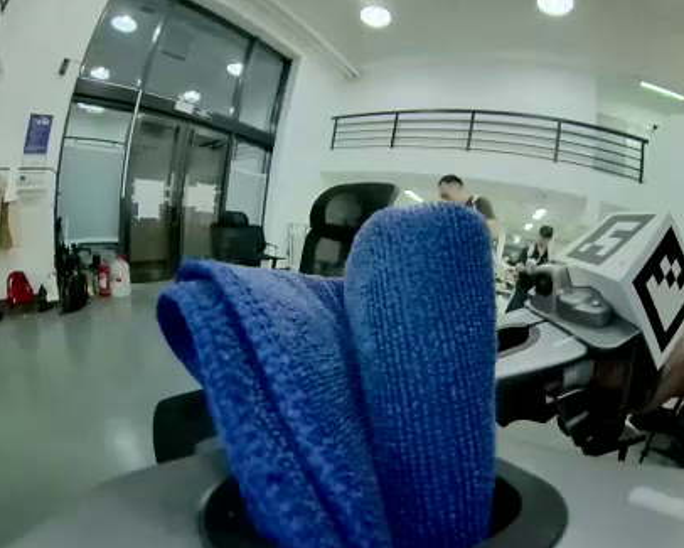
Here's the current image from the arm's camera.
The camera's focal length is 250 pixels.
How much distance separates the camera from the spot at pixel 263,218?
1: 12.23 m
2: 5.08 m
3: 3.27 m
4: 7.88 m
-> 2
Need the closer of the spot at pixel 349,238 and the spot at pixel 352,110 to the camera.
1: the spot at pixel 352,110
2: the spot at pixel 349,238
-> 2
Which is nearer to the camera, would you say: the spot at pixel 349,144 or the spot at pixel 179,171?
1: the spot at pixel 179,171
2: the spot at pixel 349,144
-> 1
